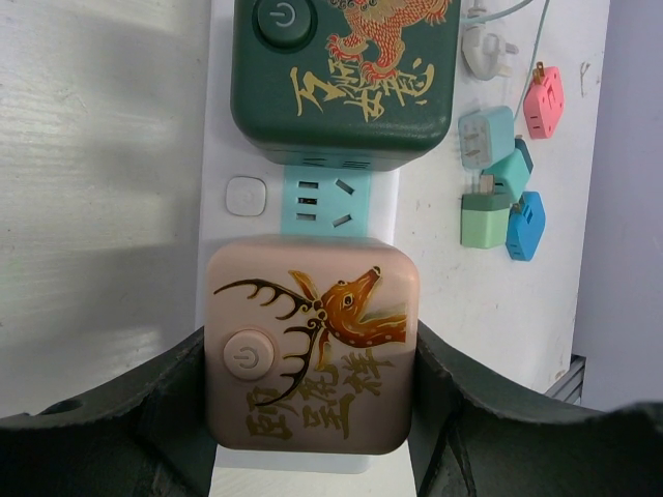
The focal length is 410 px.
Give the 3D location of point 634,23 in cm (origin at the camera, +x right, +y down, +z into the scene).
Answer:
(44.7, -34.5, 60.3)

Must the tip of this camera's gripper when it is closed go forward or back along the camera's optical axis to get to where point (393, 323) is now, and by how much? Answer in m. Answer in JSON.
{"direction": "back", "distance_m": 0.048}

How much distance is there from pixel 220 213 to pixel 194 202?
0.031 meters

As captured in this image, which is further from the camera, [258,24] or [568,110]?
[568,110]

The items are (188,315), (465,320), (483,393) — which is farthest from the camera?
(465,320)

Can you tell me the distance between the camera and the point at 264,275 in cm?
9.8

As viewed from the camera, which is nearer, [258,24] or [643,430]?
[643,430]

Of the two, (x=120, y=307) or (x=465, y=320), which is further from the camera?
(x=465, y=320)

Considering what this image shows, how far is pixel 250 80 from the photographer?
0.314 ft

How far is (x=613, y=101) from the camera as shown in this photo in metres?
0.629

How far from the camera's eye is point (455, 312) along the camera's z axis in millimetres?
352

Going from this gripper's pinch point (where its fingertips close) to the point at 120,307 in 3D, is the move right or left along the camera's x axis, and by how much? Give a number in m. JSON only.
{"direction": "left", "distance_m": 0.078}

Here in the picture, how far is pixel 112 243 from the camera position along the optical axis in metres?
0.155

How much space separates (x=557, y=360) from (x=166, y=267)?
60.6 centimetres

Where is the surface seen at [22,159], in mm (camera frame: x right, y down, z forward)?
(-105, -31, 133)

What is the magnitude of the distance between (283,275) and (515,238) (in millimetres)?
361

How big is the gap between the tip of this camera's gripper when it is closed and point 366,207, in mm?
45

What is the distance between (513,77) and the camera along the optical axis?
1.247 feet

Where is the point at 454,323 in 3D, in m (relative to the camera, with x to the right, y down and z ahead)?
(0.102, 0.063, 0.354)

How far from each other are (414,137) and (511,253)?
0.361m

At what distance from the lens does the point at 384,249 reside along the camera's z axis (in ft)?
0.337

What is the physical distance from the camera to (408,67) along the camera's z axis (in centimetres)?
9.7

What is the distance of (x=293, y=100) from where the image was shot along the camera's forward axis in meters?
0.096

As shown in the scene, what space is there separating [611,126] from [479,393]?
2.394 feet

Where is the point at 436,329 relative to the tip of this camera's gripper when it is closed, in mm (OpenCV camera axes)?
(89, 40, 184)

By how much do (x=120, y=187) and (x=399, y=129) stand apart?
114 mm

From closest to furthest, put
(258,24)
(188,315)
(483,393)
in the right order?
(483,393)
(258,24)
(188,315)
